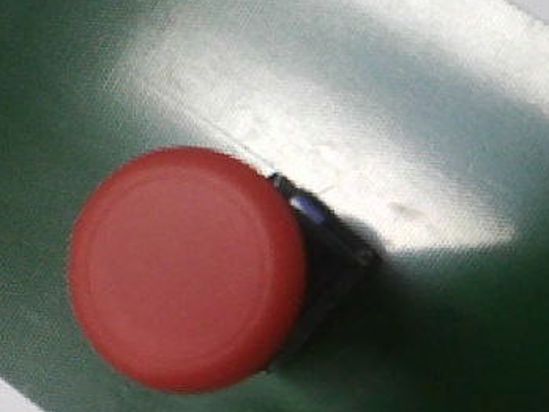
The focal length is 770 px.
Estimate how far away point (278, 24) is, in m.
0.191
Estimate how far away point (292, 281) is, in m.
0.100
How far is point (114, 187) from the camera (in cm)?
10.3
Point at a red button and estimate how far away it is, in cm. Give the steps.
Location: (186, 254)
Opposite edges: (174, 148), (198, 390)
Apparent size = √((198 − 174)² + (390 − 148)²) = 243 px
Physical size ≈ 3.2 cm
Distance from the camera = focal length × physical size ÷ apparent size = 770 × 3.2 ÷ 243 = 10.1 cm
